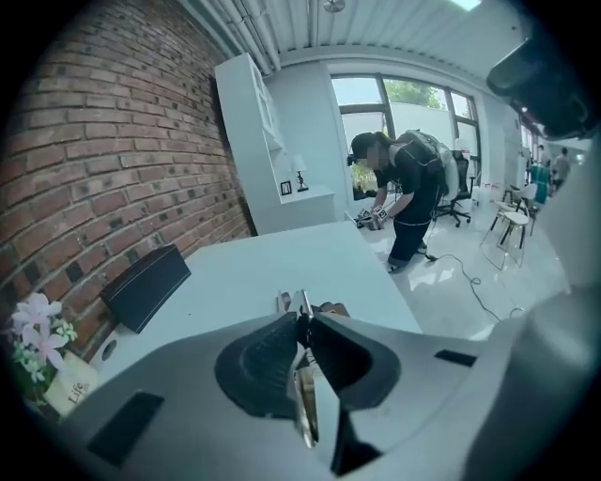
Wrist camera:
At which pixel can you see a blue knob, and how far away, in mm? I don't see any blue knob in this image.
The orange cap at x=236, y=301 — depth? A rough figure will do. I can't answer that: there isn't an orange cap in the photo.
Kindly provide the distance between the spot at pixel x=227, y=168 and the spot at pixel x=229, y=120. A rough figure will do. Estimated: 325mm.
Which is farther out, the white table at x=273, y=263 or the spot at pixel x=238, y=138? The spot at pixel x=238, y=138 sits farther back.
